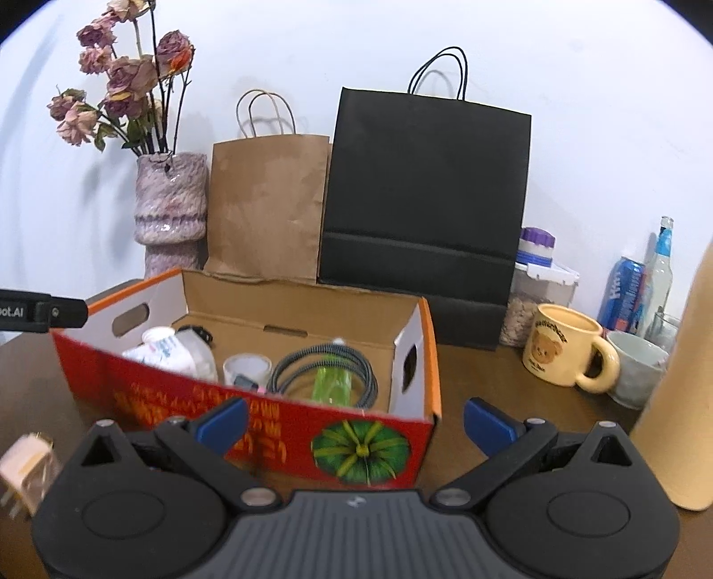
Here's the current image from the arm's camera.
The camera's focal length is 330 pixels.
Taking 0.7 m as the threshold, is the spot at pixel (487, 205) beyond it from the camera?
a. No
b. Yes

a

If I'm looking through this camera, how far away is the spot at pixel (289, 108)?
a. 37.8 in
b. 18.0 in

b

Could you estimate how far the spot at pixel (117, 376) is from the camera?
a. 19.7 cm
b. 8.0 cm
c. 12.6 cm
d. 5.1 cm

a

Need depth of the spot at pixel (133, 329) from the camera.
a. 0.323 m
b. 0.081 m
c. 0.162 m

a

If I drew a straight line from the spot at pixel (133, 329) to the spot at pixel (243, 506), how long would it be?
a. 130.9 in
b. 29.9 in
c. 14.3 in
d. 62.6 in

c

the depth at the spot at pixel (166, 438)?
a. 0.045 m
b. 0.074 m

b

